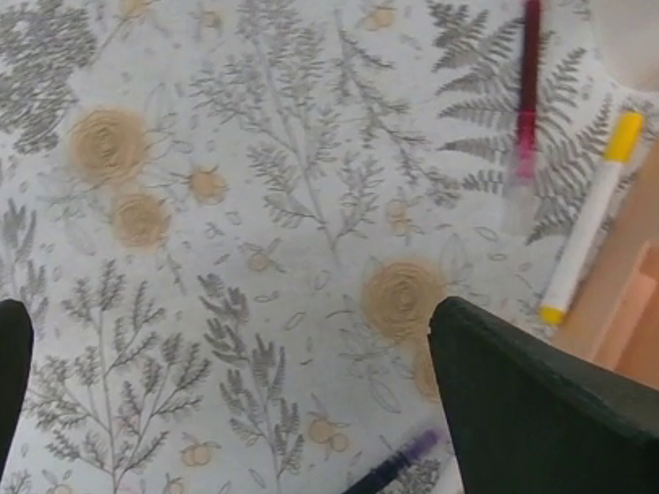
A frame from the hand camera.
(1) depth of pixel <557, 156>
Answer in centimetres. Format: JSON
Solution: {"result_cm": 39}
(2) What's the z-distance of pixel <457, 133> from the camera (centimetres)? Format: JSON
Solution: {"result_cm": 38}
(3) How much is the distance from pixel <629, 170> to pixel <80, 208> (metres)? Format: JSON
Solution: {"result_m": 0.29}
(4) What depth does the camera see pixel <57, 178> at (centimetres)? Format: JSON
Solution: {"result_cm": 34}
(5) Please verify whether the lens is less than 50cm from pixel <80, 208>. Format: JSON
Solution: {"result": true}
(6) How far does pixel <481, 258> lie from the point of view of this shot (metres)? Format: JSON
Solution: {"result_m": 0.38}
